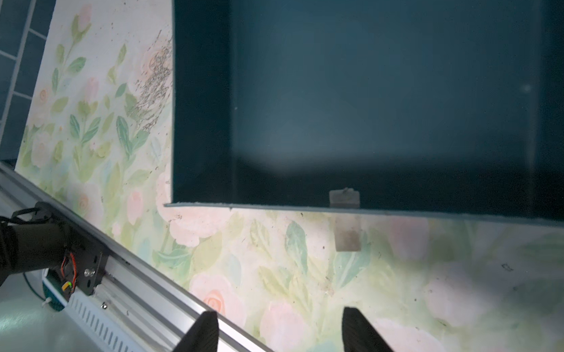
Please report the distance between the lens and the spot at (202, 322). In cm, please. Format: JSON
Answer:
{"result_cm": 8.0}
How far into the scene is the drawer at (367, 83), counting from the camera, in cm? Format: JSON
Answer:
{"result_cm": 15.4}
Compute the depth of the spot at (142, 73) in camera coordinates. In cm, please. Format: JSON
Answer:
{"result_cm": 33.1}
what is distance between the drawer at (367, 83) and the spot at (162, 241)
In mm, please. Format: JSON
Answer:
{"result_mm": 284}
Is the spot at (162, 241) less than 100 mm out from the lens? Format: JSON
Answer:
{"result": false}
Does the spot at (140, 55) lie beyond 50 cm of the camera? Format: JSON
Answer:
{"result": false}
